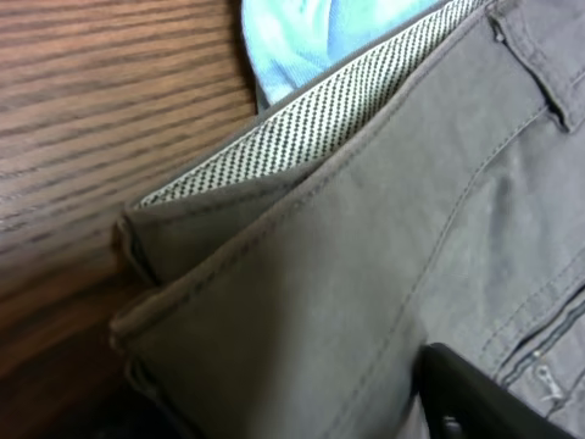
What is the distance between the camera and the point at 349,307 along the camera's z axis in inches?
3.73

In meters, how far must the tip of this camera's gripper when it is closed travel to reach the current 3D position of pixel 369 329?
0.017

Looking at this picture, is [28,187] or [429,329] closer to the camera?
[28,187]

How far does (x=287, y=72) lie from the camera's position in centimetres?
10.7

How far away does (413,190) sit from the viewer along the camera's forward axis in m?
0.107

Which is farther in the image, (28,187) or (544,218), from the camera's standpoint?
(544,218)

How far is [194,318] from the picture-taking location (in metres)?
0.082

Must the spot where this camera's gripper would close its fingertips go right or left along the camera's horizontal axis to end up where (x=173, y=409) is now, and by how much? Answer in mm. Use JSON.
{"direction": "left", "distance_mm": 27}

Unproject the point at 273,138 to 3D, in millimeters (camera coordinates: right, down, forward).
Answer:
(-5, -21, 101)

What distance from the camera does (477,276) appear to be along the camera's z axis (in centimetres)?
11.7

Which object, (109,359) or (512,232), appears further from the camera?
(512,232)

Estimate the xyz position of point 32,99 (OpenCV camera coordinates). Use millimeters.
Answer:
(-57, -27, 89)

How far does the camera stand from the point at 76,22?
0.312 ft

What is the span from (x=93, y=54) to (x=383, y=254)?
8.6 cm

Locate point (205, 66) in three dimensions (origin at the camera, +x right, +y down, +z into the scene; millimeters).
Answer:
(-24, -42, 110)

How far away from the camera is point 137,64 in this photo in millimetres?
101

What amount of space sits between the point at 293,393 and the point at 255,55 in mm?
84

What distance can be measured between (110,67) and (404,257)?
88mm

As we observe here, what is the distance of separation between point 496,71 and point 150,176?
0.105m

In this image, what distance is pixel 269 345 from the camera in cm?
8.5

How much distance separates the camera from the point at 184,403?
0.080 m

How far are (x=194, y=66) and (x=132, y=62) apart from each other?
0.016 m

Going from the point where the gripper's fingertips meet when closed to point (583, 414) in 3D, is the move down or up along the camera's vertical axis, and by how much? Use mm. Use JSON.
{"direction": "down", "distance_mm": 33}

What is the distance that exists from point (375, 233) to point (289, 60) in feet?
0.172

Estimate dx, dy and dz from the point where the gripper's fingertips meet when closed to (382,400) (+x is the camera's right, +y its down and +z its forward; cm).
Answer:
(1.8, 1.0, 0.1)
